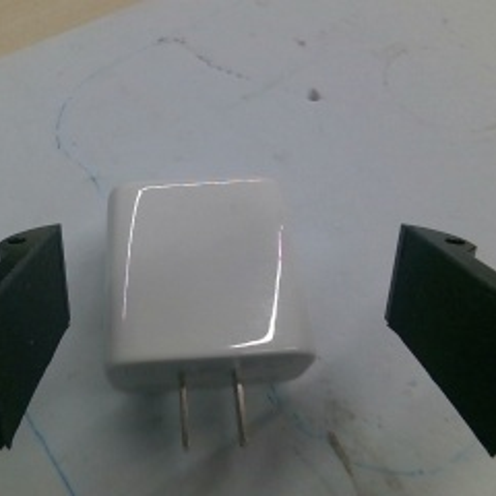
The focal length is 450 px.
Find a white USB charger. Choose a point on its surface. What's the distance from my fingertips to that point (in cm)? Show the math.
Where the fingertips would meet: pixel (226, 277), depth ≈ 11.4 cm
White USB charger: pixel (205, 280), depth ≈ 10.4 cm
Forward = object depth - fingertip depth = 10.4 - 11.4 = -1.0 cm
Right of the fingertips ≈ -0.6 cm
Down from the fingertips ≈ 0.0 cm
Total distance = sqrt(forward^2 + right^2 + down^2) = sqrt((-1.0)^2 + (-0.6)^2 + 0.0^2) = 1.2 cm
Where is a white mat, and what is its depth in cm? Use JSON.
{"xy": [393, 114], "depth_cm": 17.1}
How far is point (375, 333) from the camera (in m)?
0.126
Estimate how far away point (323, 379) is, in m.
0.119
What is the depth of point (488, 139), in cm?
16.6
